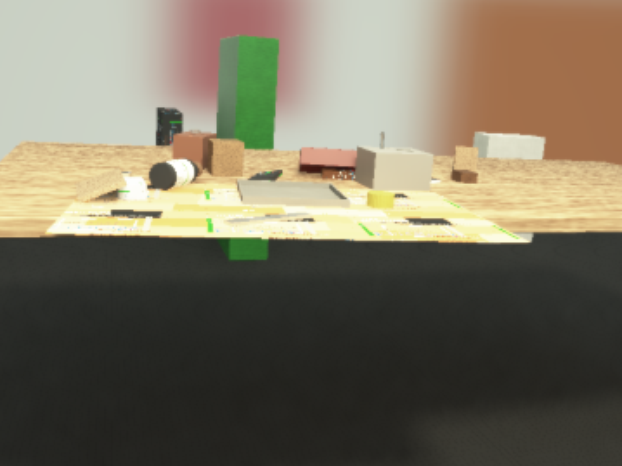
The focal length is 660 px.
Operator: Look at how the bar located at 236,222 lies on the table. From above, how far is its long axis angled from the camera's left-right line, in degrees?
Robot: roughly 39°
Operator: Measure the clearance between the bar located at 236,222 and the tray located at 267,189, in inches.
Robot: roughly 2.8 in
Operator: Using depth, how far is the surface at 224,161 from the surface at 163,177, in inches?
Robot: roughly 8.6 in
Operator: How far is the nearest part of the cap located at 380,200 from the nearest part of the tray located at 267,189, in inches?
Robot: roughly 1.4 in
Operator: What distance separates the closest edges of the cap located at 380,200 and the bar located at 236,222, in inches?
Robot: roughly 6.1 in
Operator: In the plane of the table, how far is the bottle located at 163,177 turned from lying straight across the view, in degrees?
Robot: roughly 69°
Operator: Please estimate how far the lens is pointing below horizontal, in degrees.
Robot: roughly 14°
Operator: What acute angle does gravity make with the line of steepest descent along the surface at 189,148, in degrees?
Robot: roughly 0°
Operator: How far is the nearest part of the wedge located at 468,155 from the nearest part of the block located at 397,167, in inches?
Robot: roughly 6.8 in
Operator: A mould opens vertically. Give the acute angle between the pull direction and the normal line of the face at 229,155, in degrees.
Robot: roughly 90°
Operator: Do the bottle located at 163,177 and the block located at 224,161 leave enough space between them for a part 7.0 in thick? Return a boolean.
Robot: false
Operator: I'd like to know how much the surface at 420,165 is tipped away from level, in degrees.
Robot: roughly 90°
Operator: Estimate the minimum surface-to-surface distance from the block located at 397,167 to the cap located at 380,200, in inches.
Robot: roughly 5.7 in
